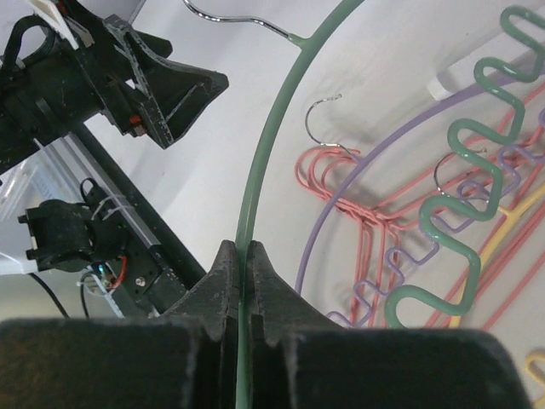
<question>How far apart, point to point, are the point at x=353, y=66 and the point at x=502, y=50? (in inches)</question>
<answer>about 5.8in</answer>
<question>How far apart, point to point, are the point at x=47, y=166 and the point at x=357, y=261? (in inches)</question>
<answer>about 22.8in</answer>
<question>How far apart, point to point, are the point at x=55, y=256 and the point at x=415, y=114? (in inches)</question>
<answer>about 17.8in</answer>
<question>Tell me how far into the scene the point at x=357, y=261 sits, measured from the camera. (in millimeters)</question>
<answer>about 423mm</answer>
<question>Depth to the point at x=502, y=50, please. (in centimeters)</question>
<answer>about 36.7cm</answer>
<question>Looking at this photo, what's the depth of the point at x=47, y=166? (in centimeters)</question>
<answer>about 65.4cm</answer>
